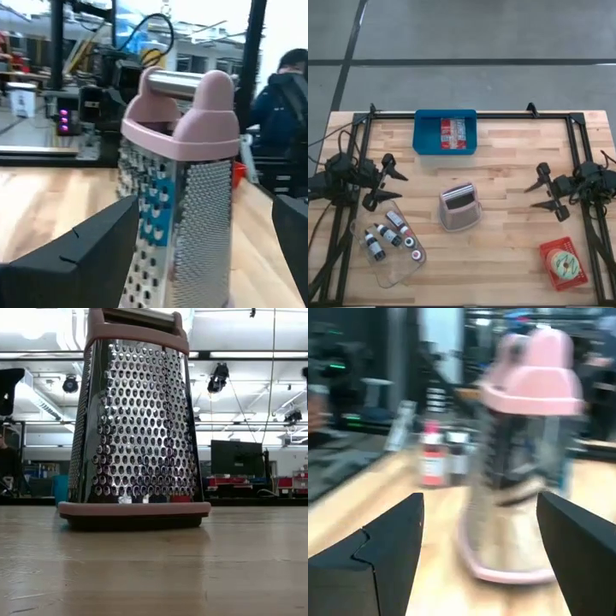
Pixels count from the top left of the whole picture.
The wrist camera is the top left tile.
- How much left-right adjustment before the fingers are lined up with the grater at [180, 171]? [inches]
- 0.5 in to the left
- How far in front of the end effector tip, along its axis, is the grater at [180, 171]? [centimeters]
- 10.7 cm
